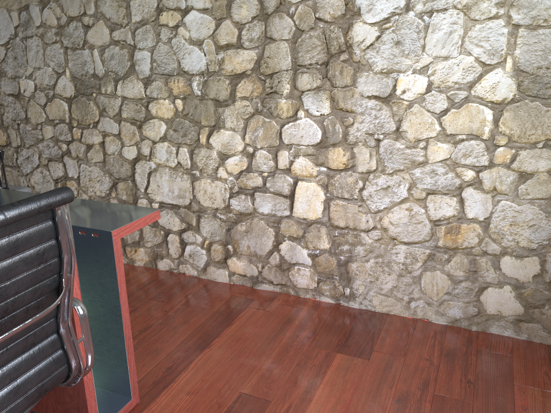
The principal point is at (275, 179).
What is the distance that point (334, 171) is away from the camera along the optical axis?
2.42m

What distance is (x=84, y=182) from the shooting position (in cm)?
317

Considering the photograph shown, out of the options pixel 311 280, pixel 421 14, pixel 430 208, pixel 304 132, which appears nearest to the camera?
pixel 421 14

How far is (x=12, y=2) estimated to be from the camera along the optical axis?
120 inches

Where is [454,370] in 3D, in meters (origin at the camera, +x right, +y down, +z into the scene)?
(0.76, 0.81, 2.01)

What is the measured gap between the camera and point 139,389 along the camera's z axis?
6.42ft

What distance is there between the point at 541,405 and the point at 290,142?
155 centimetres

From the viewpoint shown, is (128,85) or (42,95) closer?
(128,85)

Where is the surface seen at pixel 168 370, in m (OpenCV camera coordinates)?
(-0.47, 0.83, 2.07)

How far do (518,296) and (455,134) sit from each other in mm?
805

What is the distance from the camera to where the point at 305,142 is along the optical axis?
8.01 ft

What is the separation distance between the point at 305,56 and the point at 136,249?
168cm

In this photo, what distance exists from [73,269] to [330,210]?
1511mm

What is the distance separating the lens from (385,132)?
226 cm

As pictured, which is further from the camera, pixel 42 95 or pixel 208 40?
pixel 42 95

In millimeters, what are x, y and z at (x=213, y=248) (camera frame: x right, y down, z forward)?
(-371, 412, 2847)

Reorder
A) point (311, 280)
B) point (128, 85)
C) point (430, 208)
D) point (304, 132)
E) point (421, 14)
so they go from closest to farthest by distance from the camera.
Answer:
1. point (421, 14)
2. point (430, 208)
3. point (304, 132)
4. point (311, 280)
5. point (128, 85)

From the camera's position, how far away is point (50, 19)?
2952mm

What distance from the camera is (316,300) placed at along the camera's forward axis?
263 centimetres

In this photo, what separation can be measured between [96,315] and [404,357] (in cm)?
132

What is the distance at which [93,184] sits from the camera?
10.3ft

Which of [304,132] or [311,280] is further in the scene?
[311,280]

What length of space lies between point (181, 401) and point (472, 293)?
1.41 meters
